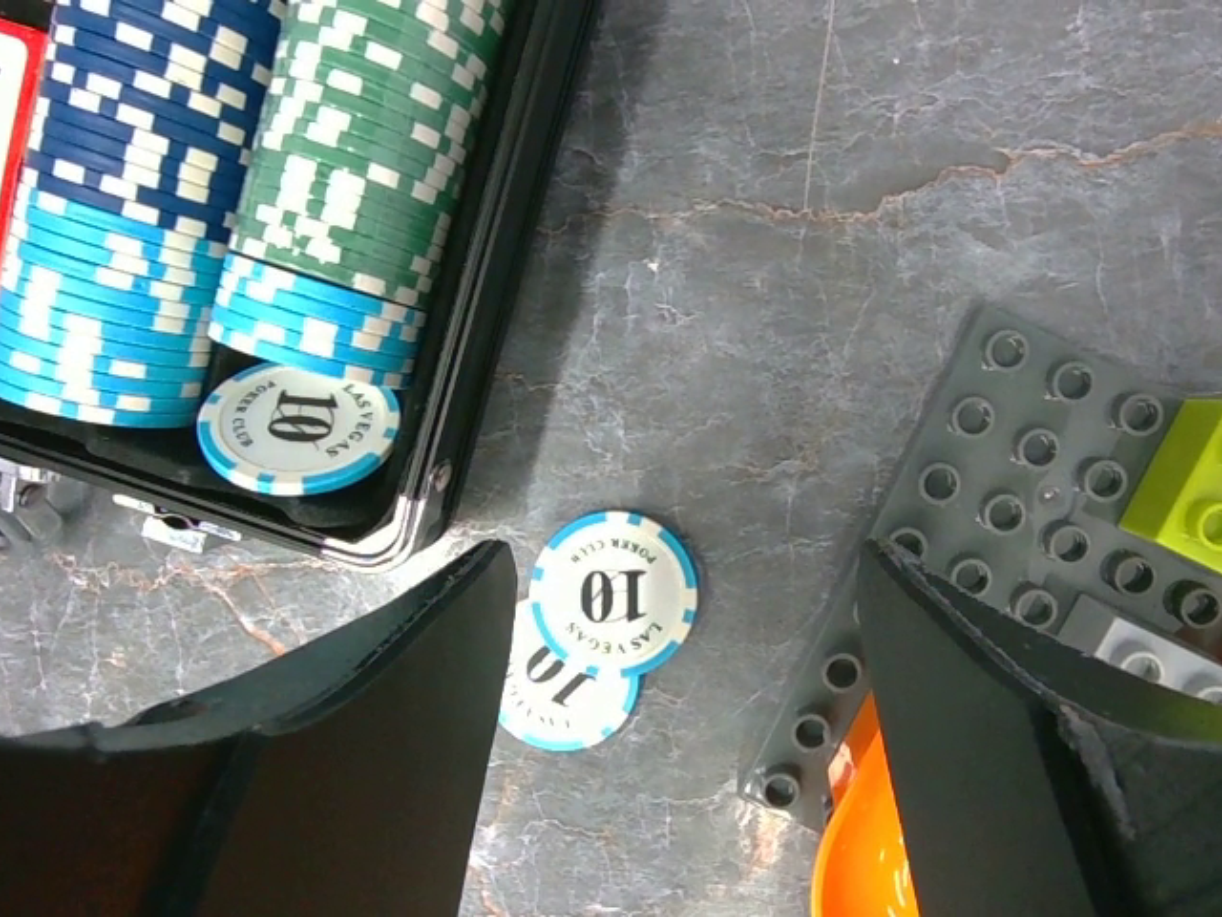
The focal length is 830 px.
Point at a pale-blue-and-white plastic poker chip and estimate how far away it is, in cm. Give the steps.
Location: (615, 572)
Edge pixels: (609, 670), (618, 510)
Span in pixels = √((618 - 609)² + (670 - 510)²) = 160 px
Actual span ≈ 3.8 cm
Distance = focal length · actual span / span in pixels = 830 · 3.8 / 160 = 19.7 cm
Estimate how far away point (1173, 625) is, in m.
0.183
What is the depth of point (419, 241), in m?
0.161
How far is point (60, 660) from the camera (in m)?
0.214
